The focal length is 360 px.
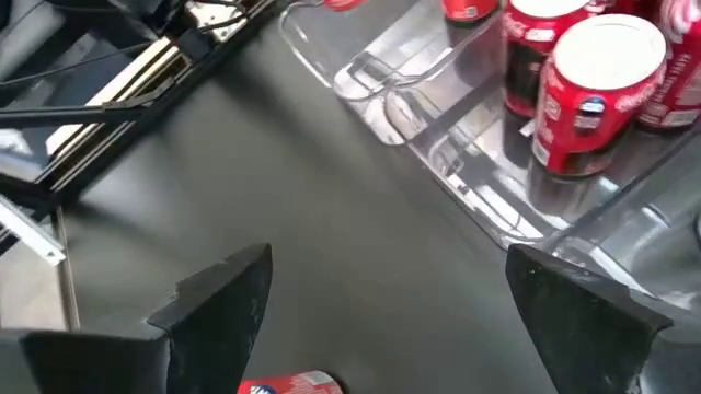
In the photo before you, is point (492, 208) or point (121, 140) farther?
point (121, 140)

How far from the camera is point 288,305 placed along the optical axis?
0.38 metres

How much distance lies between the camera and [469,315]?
0.31 m

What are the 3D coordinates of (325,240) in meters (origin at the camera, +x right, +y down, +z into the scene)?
(-0.033, 0.044, 0.389)

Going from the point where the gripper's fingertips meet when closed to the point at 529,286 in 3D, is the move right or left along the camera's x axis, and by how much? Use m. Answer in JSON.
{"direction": "right", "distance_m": 0.035}

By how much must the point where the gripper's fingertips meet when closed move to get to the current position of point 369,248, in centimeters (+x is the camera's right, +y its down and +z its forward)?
(0.4, 3.2, 25.8)

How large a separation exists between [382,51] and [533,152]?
230 mm

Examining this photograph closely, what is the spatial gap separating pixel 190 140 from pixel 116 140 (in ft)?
0.48

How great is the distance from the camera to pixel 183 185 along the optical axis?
1.636 ft

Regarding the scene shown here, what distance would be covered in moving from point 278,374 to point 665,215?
1.218ft

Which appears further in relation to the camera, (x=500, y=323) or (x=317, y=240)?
(x=317, y=240)

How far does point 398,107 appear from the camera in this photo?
41.1 cm

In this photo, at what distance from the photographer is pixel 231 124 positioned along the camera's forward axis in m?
0.51

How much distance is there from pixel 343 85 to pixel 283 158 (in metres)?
0.12

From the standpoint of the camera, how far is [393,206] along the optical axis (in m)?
0.37

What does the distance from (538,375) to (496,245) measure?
0.11 meters

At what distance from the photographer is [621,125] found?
0.23 meters

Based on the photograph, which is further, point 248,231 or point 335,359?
point 248,231

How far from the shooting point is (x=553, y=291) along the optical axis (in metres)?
0.08

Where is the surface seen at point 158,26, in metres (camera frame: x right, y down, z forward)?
(-0.282, -0.248, 0.503)

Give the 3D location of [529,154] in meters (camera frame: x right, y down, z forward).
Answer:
(0.165, -0.043, 0.338)

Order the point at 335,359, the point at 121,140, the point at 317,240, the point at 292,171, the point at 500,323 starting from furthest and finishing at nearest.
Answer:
1. the point at 121,140
2. the point at 292,171
3. the point at 317,240
4. the point at 335,359
5. the point at 500,323

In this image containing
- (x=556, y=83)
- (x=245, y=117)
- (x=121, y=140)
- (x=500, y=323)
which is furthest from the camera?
(x=121, y=140)

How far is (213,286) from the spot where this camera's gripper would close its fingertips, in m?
0.05

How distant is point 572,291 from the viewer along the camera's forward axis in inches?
3.06

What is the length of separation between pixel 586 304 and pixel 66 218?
722 millimetres

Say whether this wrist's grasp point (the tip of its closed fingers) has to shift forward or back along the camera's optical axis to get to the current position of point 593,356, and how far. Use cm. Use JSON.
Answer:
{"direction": "back", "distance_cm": 3.7}
